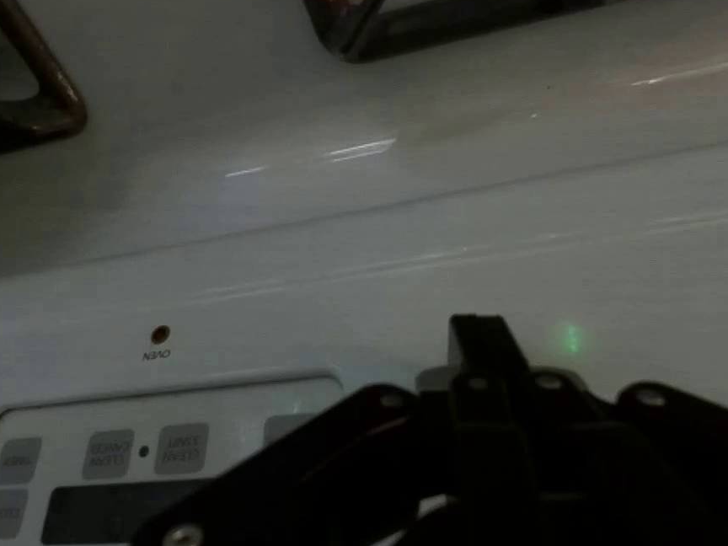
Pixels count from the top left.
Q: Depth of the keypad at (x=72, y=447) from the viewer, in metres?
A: 0.219
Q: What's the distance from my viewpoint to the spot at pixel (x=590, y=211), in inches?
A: 7.6
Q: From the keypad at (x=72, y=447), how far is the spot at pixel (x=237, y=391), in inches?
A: 2.6
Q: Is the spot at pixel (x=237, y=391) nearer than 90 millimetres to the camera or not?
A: nope
